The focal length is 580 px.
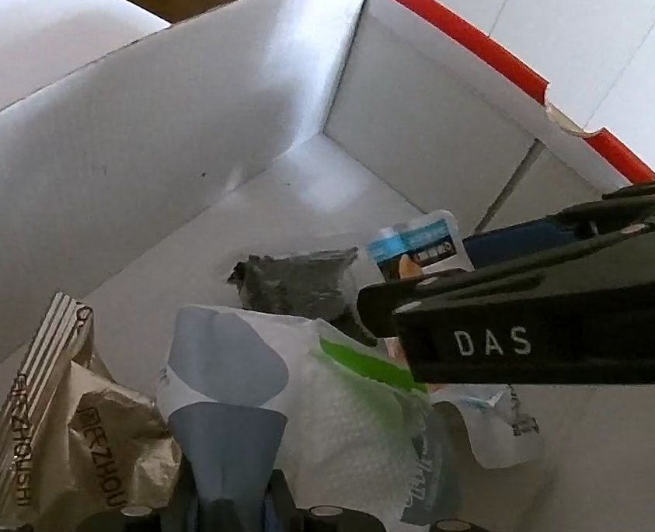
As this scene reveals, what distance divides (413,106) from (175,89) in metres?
0.12

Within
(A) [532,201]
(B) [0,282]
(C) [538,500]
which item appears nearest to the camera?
(B) [0,282]

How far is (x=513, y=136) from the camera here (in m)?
0.24

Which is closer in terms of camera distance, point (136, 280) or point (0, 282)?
point (0, 282)

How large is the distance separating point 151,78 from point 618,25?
1.62 m

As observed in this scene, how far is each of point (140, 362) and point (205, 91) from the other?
0.362 ft

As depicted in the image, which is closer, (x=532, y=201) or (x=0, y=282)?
(x=0, y=282)

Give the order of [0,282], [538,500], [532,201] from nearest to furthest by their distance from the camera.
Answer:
[0,282] < [538,500] < [532,201]

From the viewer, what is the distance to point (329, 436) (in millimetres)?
143

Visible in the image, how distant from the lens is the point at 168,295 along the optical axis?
24.1cm

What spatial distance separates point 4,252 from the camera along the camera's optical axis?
0.17 metres

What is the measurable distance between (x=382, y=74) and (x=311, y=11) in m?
0.05

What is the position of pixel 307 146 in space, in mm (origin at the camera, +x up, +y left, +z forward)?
(64, 10, 310)

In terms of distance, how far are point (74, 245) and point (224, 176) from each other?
3.42 inches

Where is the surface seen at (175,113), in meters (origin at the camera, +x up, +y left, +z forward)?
(0.059, 0.055, 0.212)

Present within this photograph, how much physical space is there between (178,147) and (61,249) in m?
0.06

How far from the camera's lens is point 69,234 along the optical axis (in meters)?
0.20

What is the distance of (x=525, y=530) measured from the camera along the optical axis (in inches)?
8.37

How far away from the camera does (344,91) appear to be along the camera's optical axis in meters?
0.29

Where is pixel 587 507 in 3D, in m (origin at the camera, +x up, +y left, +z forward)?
(-0.081, -0.097, 0.183)

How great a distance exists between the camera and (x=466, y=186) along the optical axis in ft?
0.90

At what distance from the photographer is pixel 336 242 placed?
0.919ft
